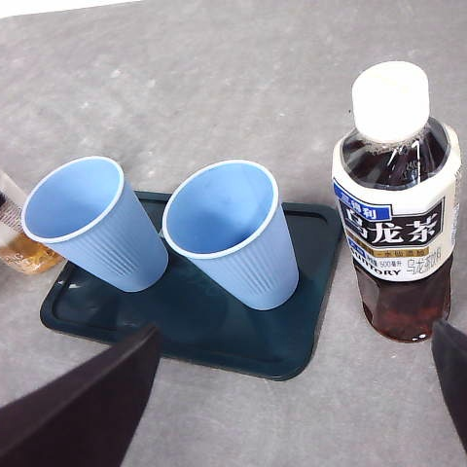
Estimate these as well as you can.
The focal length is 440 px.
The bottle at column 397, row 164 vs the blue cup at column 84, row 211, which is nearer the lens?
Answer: The bottle.
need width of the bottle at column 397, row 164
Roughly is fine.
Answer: Around 6 cm.
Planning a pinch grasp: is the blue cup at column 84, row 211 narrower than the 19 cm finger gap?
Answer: Yes.
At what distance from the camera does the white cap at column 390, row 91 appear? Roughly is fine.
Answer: Around 18 cm.
